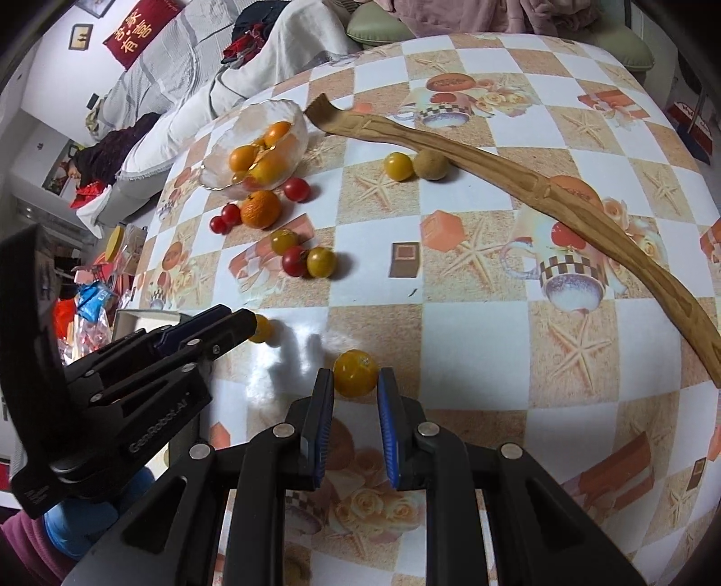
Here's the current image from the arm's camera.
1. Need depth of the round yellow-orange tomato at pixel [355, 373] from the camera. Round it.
It's roughly 12 centimeters from the lens.
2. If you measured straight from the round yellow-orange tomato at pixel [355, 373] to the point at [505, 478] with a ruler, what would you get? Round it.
My estimate is 8 centimeters.
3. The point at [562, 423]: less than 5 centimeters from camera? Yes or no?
No.
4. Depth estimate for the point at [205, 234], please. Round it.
It's roughly 28 centimeters from the lens.
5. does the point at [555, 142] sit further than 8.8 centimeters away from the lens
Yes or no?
Yes.
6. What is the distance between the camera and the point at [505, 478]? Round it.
The camera is 6 centimeters from the point at [505, 478].
